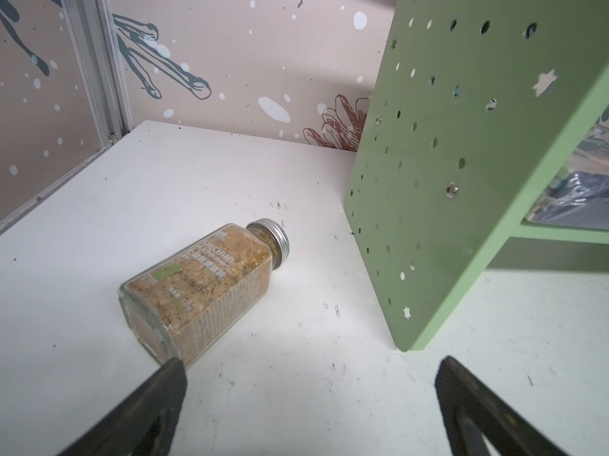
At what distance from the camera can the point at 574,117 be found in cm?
9.3

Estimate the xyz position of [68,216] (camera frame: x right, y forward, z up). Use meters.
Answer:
(-0.227, 0.253, 0.011)

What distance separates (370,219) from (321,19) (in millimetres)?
348

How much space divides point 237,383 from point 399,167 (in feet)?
0.628

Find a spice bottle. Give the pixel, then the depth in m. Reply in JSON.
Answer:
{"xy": [203, 284], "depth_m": 0.157}

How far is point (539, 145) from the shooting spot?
104 mm

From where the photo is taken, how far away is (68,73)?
366 mm

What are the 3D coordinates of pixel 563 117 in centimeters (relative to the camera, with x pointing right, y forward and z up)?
(10.0, 9.5, 4.0)

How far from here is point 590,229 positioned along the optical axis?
0.130m

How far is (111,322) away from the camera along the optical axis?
0.181 m

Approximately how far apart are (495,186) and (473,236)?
2.7 centimetres

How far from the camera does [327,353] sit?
0.191 m

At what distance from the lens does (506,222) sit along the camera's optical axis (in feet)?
0.394

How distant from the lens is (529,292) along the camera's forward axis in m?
0.282

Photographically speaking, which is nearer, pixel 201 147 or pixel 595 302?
pixel 595 302

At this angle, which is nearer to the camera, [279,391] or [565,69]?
[565,69]

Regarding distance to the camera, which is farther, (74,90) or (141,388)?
(74,90)

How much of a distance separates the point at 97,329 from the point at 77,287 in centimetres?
4.3
